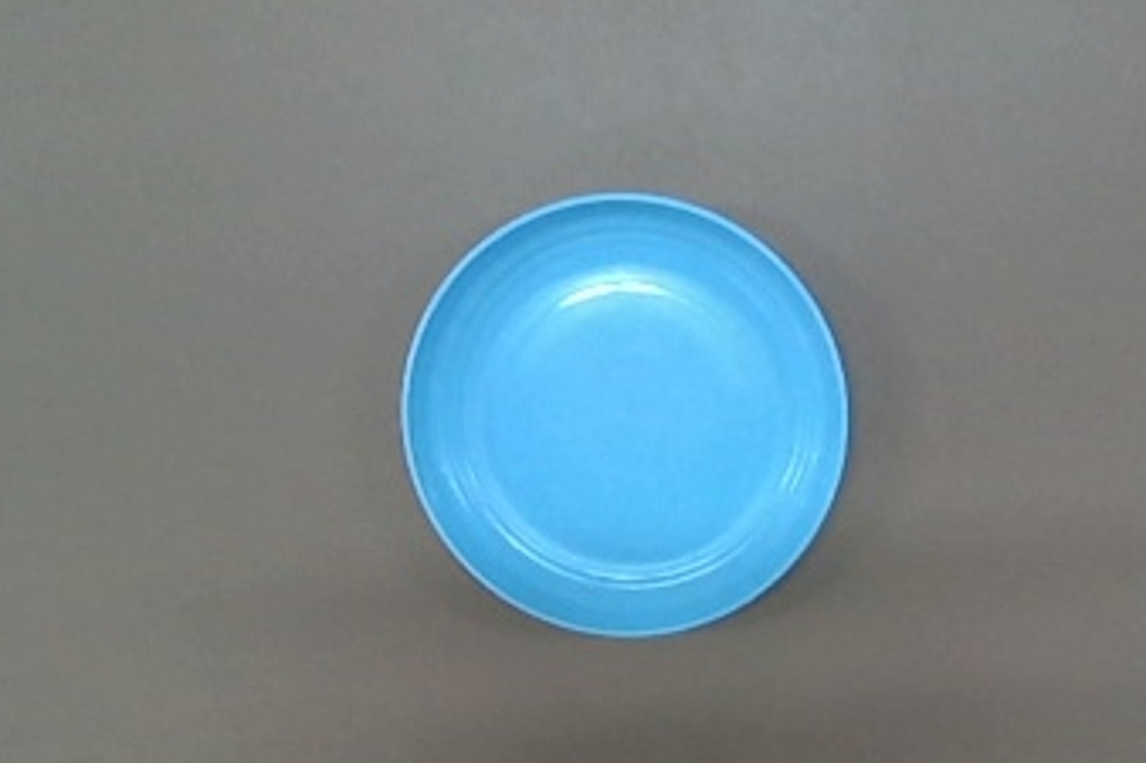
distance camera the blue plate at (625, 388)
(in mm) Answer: 597 mm
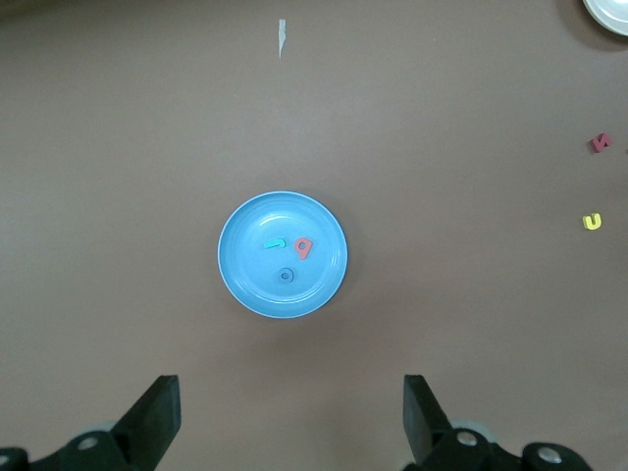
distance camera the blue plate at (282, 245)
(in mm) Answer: 595 mm
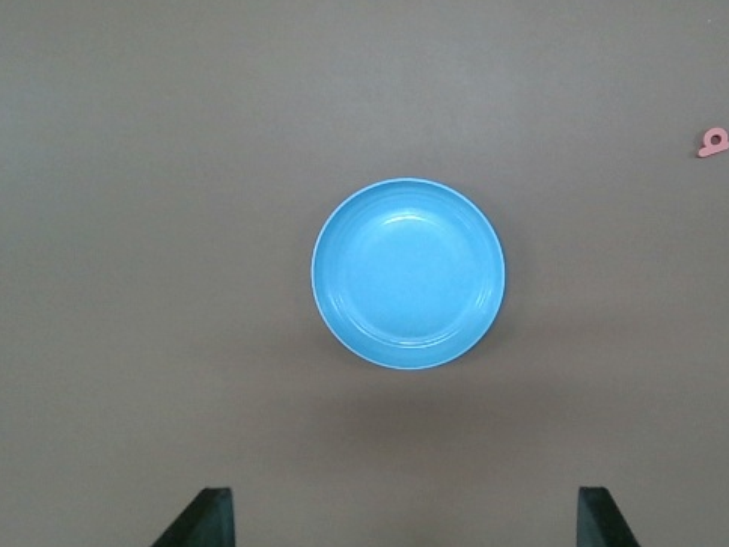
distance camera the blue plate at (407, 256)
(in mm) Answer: 611 mm
